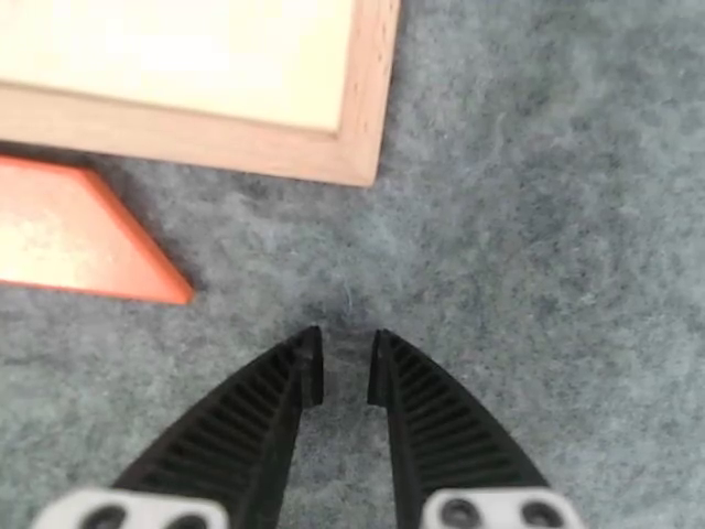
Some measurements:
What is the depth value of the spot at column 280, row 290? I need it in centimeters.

About 11.9 cm.

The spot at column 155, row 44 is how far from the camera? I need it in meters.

About 0.106 m.

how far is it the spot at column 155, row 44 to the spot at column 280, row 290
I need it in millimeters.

About 60 mm.

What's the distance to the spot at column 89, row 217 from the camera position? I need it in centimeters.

About 10.3 cm.

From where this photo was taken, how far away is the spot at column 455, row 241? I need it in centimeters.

About 12.4 cm.

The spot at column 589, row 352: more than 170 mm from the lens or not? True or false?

False.

